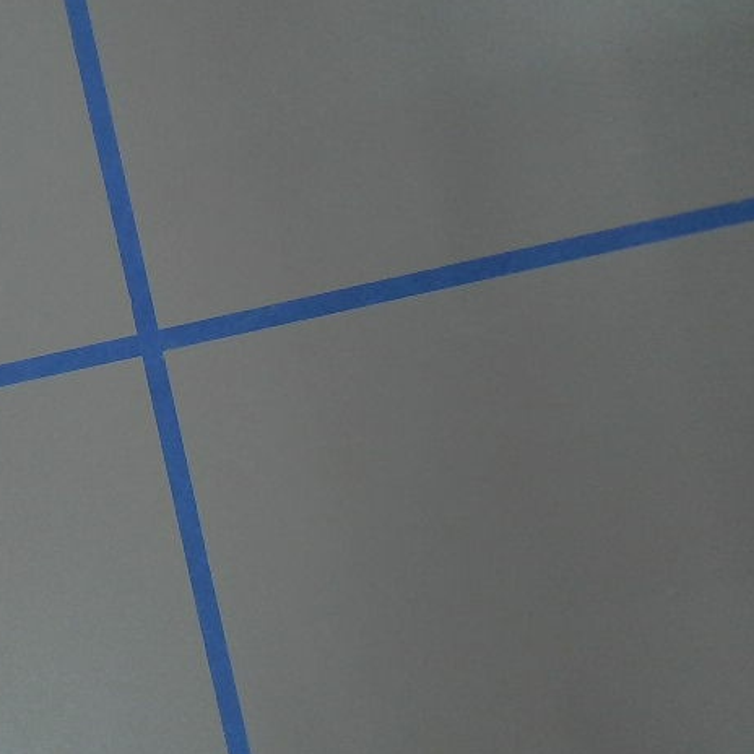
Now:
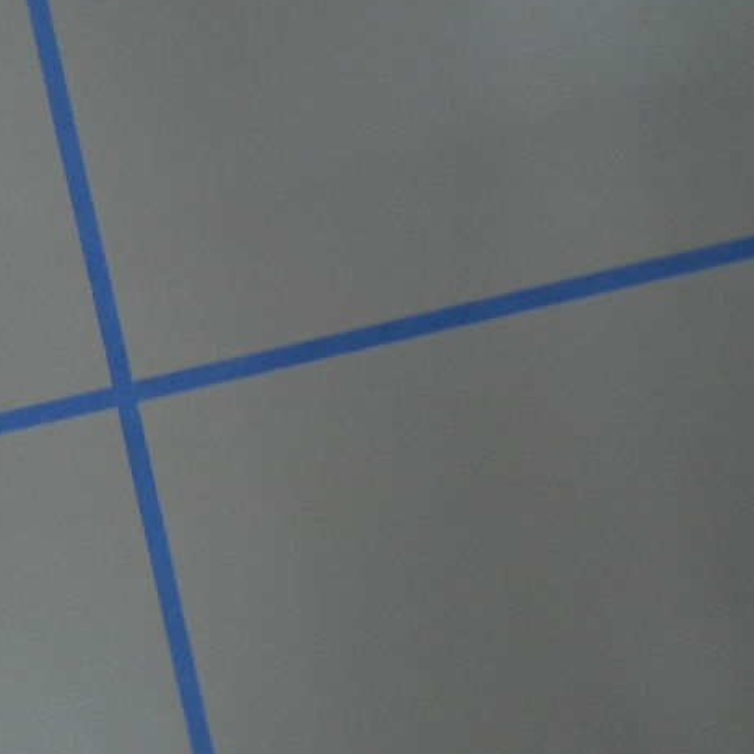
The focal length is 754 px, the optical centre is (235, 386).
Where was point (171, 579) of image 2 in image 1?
[196, 532]
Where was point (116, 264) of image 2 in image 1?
[141, 208]
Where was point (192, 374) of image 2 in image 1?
[220, 323]
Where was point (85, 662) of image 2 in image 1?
[108, 616]
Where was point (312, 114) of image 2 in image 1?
[347, 53]
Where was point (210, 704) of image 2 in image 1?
[235, 660]
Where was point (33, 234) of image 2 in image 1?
[56, 177]
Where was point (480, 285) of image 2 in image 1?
[518, 232]
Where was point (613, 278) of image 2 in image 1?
[656, 226]
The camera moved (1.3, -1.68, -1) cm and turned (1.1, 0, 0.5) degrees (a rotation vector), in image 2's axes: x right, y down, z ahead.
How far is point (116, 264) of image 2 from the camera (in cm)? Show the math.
In image 1: (141, 208)
Lens distortion: small
With the camera's turn undone = (141, 208) rotated by (-1.1, 0, -0.5) degrees = (140, 224)
Disparity in y = 224 - 264 = -40 px
Pixels from centre = 224 - 386 = -162 px
Depth = (focal length · move down - pixels from centre · move ahead) / disparity = (754 · (-1.68) - (-162) · (-1)) / (-40) = (-1266.72 - 162) / (-40) = -1428.72 / (-40) = 35.7 cm
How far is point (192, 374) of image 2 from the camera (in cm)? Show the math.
In image 1: (220, 323)
Lens distortion: small
With the camera's turn undone = (220, 323) rotated by (-1.1, 0, -0.5) degrees = (220, 338)
Disparity in y = 338 - 374 = -36 px
Pixels from centre = 338 - 386 = -48 px
Depth = (focal length · move down - pixels from centre · move ahead) / disparity = (754 · (-1.68) - (-48) · (-1)) / (-36) = (-1266.72 - 48) / (-36) = -1314.72 / (-36) = 36.5 cm
